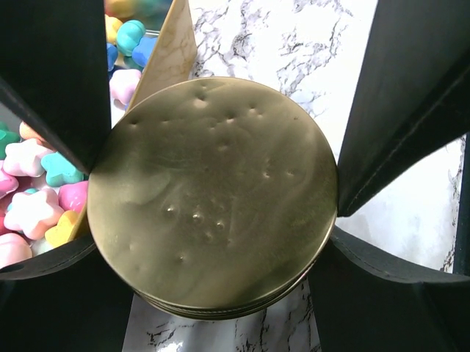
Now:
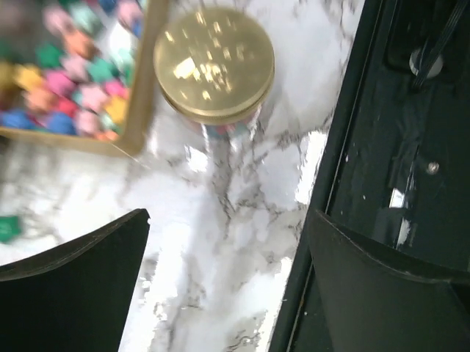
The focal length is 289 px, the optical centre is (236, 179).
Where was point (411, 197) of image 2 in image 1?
out of view
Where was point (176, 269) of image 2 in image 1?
out of view
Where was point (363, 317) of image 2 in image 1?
on the gripper
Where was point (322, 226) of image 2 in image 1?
on the gripper
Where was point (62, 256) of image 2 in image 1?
on the gripper
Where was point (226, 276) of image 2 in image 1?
out of view
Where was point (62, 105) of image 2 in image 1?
out of view
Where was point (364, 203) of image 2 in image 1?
out of view
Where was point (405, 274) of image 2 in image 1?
on the gripper
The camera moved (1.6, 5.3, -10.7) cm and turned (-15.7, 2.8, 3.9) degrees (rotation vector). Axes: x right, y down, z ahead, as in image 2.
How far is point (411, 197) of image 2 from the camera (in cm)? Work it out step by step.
Same point in image 1: out of view, so can't triangulate
Estimated depth: about 25.0 cm
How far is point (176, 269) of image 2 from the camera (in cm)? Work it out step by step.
Same point in image 1: out of view, so can't triangulate
Estimated depth: about 24.0 cm
